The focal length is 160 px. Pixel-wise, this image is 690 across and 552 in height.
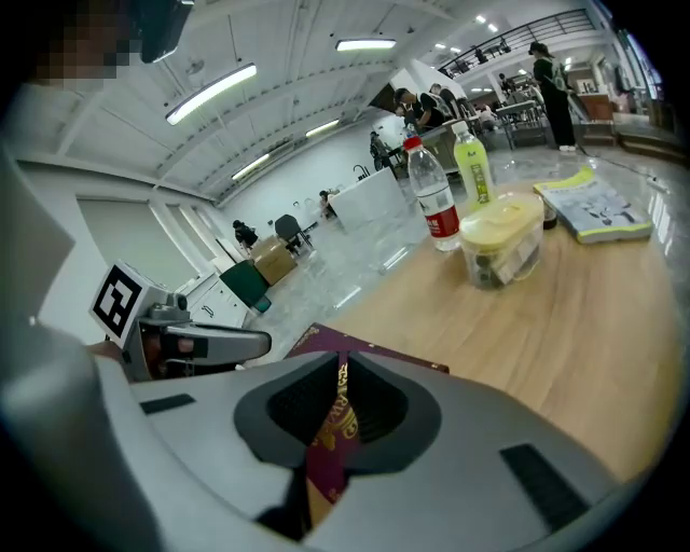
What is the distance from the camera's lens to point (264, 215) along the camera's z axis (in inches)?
181.15

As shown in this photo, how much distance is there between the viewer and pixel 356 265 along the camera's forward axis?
1.516 meters

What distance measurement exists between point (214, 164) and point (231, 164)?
517 mm

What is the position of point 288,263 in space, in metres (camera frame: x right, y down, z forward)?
(-0.890, -0.132, 2.595)

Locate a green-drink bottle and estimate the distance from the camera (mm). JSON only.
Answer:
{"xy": [471, 163], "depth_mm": 227}

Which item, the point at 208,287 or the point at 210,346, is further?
the point at 208,287

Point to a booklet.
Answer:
(598, 206)

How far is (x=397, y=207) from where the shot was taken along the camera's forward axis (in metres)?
2.244

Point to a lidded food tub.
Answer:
[498, 243]

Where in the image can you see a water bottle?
(431,195)

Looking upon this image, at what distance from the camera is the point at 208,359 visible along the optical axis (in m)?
0.112

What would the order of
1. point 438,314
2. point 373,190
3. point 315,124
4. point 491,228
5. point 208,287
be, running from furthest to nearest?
point 315,124 → point 373,190 → point 208,287 → point 438,314 → point 491,228

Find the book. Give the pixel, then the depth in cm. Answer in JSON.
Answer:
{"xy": [328, 341], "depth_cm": 23.0}

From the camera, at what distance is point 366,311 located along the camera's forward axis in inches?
12.15

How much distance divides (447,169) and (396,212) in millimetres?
892

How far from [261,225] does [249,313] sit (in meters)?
3.463

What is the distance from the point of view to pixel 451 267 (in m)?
0.263

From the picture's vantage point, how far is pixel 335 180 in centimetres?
487.5

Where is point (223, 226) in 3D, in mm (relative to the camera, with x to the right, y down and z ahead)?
(-3394, -1277, 3956)

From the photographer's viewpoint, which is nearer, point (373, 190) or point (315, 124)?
point (373, 190)

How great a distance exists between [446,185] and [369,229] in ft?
6.477

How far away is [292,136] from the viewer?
3.621 m
